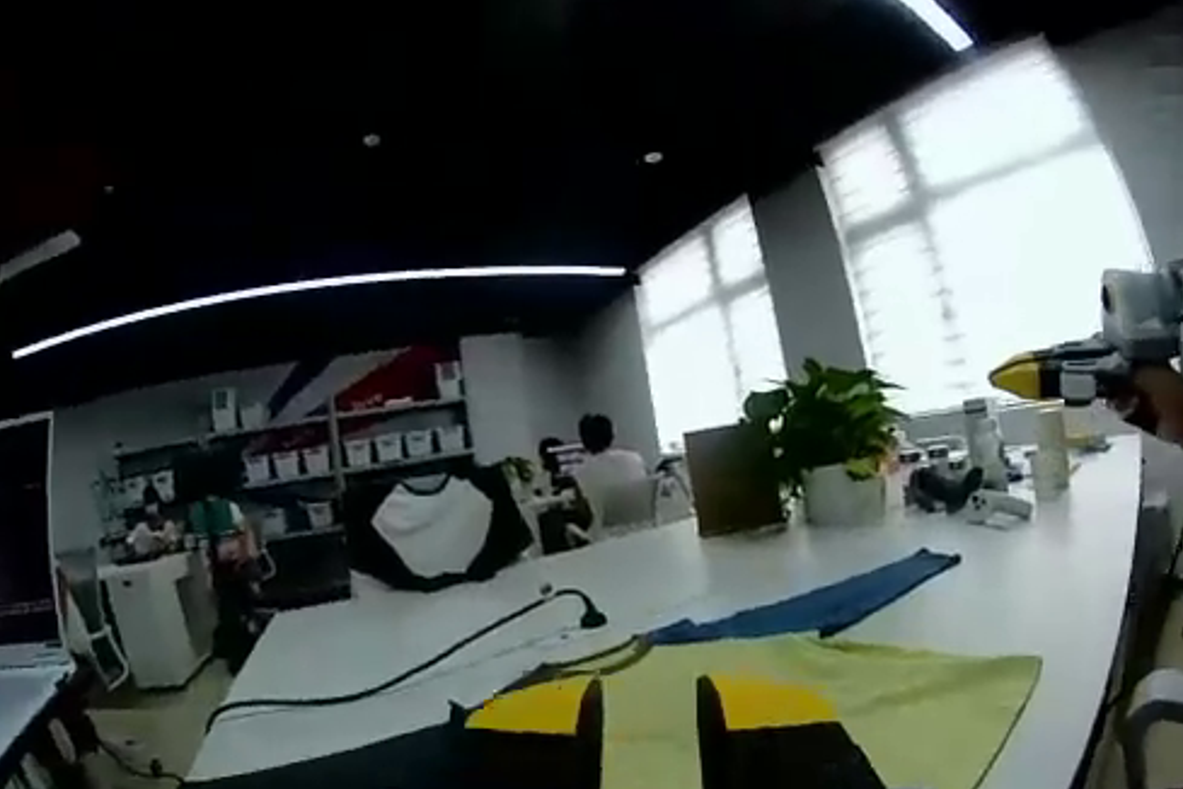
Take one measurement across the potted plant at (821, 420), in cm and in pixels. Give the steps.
Actual span ~ 33.3 cm
Edges: (805, 515), (830, 370)
Span in the image = sqrt((830 - 805)**2 + (515 - 370)**2) = 147 px
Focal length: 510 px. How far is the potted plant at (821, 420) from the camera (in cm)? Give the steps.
Distance from the camera = focal length * actual span / span in the image = 510 * 33.3 / 147 = 115.5 cm
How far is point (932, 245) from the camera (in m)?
2.27
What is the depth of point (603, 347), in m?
5.40
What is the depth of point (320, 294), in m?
3.73
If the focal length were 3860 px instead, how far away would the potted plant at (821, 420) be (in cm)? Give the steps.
Distance from the camera = focal length * actual span / span in the image = 3860 * 33.3 / 147 = 874.4 cm
